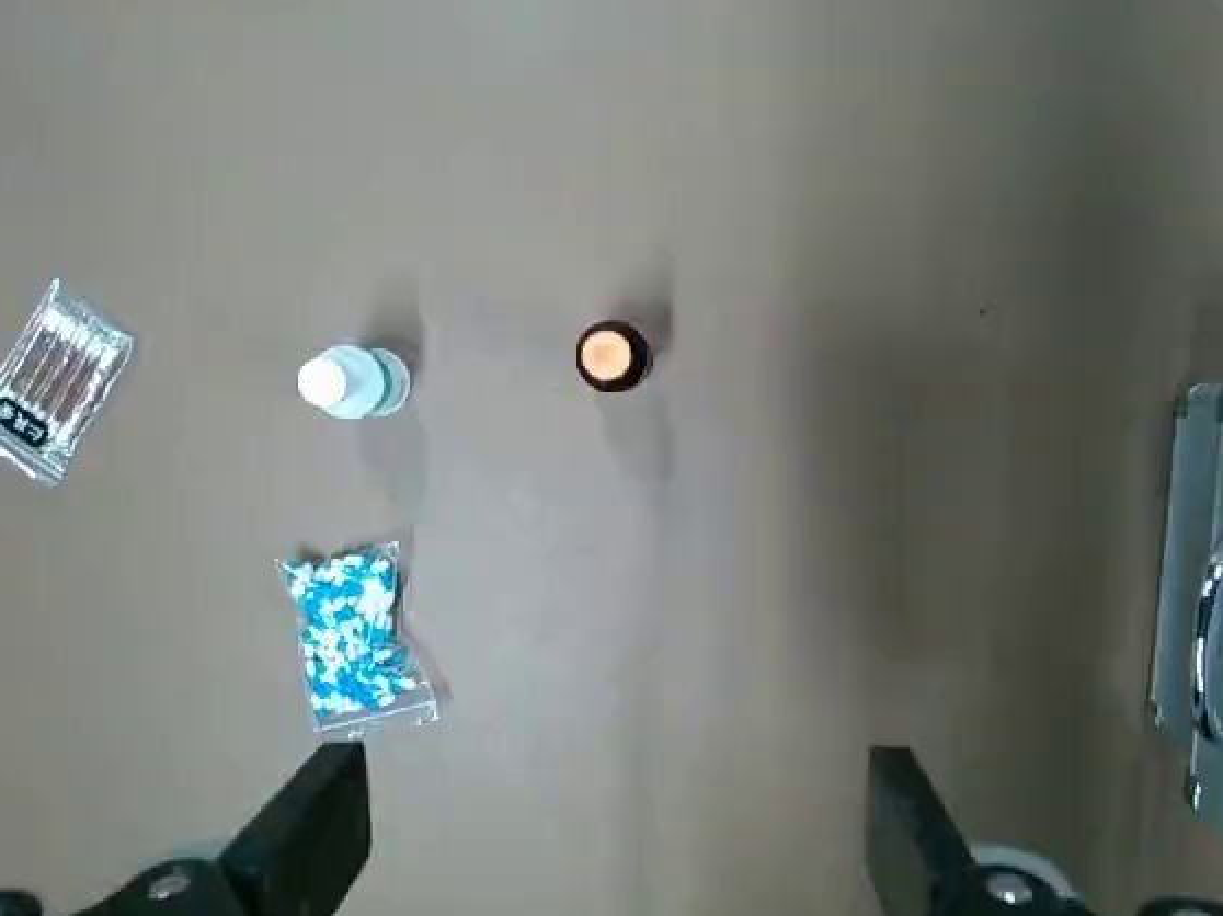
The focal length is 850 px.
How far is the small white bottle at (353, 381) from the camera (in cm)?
53.1
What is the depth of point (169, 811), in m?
0.64
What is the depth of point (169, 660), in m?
0.62
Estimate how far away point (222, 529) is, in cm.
61.2
